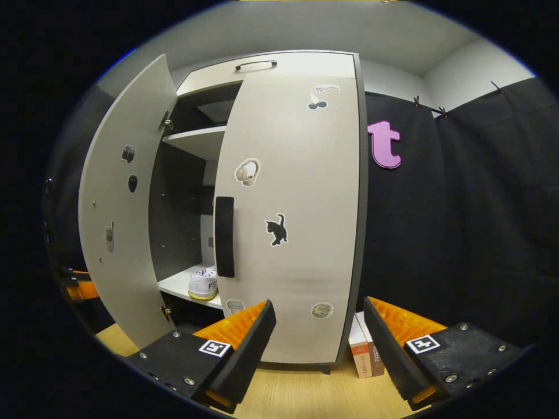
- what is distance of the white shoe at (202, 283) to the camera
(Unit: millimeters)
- 447 millimeters.
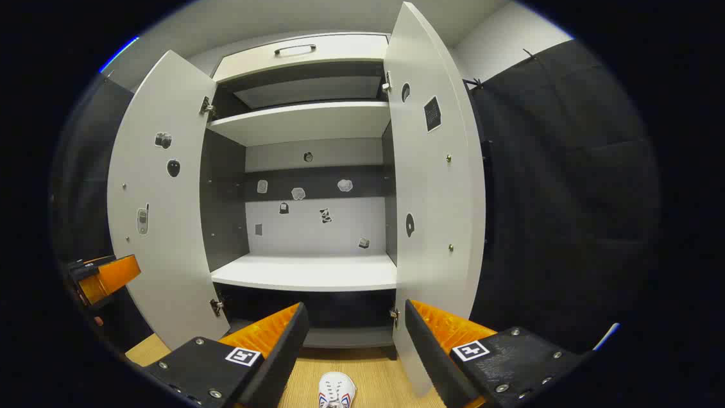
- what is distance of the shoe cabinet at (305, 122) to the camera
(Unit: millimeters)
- 523 millimeters.
